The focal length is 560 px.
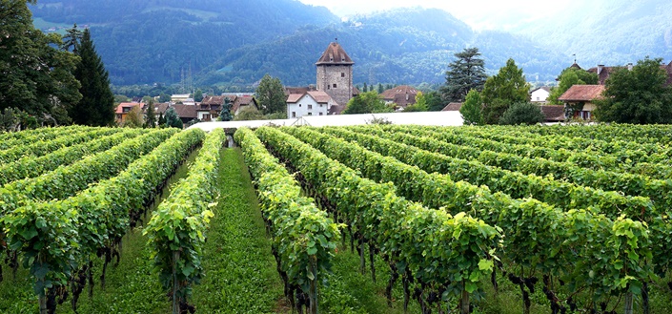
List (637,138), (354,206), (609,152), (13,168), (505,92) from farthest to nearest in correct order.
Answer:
(505,92) > (637,138) > (609,152) > (13,168) > (354,206)

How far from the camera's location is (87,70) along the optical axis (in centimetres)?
5812

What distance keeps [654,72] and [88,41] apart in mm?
52584

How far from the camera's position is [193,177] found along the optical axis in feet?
40.5

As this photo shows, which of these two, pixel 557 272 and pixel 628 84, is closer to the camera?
pixel 557 272

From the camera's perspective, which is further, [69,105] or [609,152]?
[69,105]

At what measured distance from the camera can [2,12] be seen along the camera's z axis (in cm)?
4178

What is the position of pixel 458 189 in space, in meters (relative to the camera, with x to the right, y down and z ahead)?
(2.32, 0.61, 10.64)

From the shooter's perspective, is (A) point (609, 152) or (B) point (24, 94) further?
(B) point (24, 94)

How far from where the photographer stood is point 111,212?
10.2 meters

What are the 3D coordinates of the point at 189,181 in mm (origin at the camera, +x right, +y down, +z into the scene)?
(-3169, 535, 12164)

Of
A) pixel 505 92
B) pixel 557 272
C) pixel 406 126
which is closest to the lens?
pixel 557 272

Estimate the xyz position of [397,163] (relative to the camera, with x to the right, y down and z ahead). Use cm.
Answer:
(157, 17, 1447)

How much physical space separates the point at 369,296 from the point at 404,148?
10423 millimetres

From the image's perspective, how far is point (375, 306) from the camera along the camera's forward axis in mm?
9375

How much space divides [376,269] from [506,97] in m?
47.4

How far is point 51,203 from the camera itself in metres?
8.27

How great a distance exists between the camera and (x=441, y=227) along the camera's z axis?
750 centimetres

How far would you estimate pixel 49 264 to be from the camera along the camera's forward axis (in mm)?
7914

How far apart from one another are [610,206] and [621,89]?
40.1 meters

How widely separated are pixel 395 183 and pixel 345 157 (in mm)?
5725

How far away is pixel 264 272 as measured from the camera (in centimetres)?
1100

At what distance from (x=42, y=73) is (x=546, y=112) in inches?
1895
